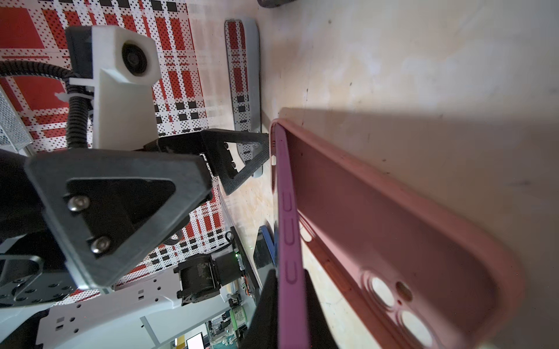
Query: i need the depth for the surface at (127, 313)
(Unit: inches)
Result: 13.6
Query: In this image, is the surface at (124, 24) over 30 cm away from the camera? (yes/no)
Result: Yes
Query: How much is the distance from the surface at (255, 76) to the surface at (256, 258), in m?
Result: 0.273
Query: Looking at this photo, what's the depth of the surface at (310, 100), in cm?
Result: 11.4
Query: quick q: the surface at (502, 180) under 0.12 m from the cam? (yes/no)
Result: Yes
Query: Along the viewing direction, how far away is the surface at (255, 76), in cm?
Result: 17.3
